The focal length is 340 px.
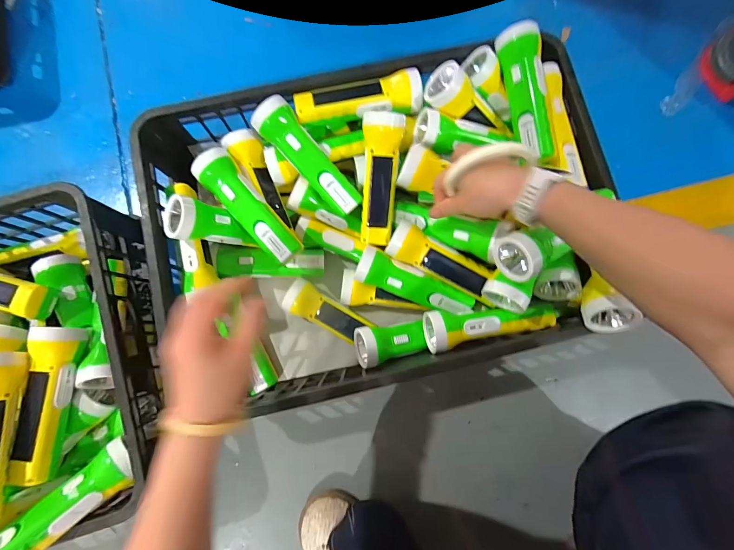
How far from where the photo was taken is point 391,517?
0.434m

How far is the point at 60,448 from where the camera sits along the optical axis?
1.264 feet

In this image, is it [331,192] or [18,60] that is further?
[18,60]

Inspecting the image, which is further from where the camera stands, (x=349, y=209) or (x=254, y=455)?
(x=254, y=455)

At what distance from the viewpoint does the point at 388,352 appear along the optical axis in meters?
0.452

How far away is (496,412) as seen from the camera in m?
0.517

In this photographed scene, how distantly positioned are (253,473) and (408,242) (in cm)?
40.4

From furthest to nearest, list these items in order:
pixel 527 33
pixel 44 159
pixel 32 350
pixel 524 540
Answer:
1. pixel 44 159
2. pixel 524 540
3. pixel 527 33
4. pixel 32 350

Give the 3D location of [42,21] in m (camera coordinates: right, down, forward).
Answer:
(-0.586, -0.458, 0.612)

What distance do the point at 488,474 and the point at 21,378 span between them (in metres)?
0.601

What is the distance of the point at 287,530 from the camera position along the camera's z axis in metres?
0.490

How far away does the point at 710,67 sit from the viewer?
59.8cm

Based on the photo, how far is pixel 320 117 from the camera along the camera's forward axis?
454 mm

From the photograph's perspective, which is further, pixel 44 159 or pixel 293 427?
pixel 44 159

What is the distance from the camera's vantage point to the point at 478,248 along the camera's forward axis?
431 mm

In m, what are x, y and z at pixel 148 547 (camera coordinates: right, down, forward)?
(-0.157, 0.196, 0.244)

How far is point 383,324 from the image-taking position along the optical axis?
526mm

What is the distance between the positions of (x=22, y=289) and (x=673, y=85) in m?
1.040

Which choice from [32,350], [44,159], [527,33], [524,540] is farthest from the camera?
[44,159]

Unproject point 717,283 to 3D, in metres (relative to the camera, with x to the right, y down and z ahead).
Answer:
(0.245, 0.006, 0.237)

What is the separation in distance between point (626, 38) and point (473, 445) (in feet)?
2.453

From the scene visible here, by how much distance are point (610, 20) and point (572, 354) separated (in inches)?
23.37

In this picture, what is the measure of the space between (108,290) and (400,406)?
42.3 centimetres
